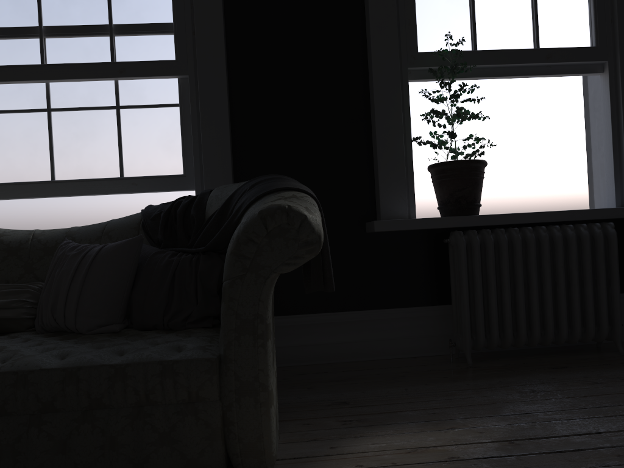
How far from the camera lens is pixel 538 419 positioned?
228cm

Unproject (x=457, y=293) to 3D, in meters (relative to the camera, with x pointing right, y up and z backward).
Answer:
(0.91, -0.30, -3.37)

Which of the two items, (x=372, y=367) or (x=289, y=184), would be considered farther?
(x=372, y=367)

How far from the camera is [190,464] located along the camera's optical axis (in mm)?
1853

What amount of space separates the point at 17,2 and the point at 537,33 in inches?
132

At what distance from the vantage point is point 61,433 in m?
1.85

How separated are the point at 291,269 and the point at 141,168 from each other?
1.95 metres

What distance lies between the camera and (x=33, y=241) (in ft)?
9.36

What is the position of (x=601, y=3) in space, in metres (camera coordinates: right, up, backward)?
(1.94, 1.61, -3.61)

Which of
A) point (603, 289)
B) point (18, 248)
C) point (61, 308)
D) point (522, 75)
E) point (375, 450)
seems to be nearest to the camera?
point (375, 450)

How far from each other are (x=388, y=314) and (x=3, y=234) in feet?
7.64

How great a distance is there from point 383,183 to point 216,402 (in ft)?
6.59

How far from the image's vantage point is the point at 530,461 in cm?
188

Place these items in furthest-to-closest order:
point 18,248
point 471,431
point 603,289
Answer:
point 603,289 > point 18,248 > point 471,431

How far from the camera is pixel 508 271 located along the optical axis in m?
3.28

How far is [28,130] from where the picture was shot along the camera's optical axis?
342 cm

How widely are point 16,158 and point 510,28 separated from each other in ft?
10.9

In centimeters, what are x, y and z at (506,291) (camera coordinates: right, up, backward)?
(118, -28, -328)

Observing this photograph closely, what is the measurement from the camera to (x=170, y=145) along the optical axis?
3.49 m

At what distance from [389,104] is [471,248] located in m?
1.05

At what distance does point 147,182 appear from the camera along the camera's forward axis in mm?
3450

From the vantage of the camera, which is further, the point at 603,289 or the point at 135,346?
the point at 603,289

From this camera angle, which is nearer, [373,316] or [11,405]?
[11,405]
